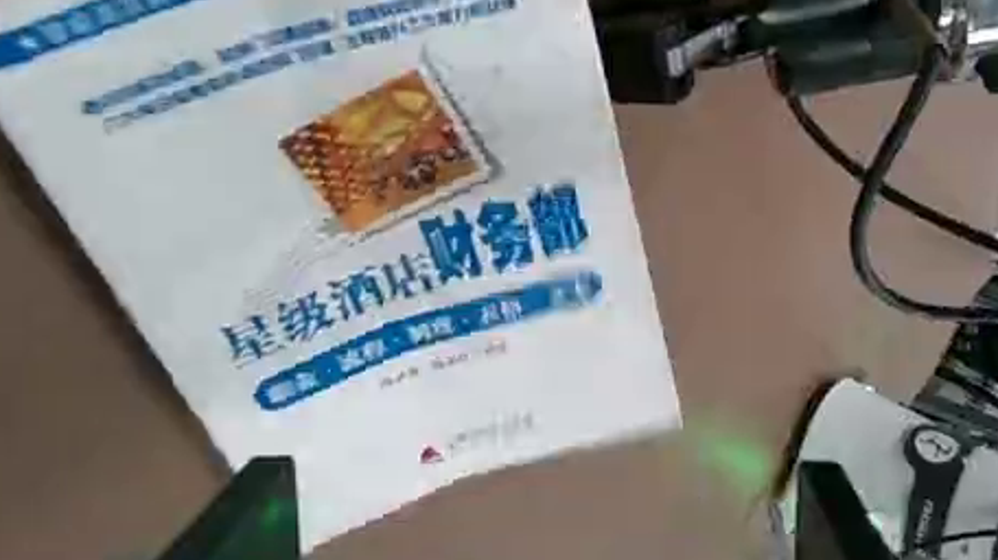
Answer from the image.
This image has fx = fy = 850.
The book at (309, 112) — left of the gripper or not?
yes
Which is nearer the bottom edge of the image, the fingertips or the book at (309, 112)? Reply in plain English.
The fingertips are closer to the bottom edge than the book at (309, 112).
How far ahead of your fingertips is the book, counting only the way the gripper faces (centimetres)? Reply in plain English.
I'd say 10.2 cm.
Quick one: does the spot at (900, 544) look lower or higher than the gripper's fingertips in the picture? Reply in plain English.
In the picture, the spot at (900, 544) appears lower than the gripper's fingertips.
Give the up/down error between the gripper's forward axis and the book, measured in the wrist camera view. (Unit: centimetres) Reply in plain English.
Just 6.3 cm up.
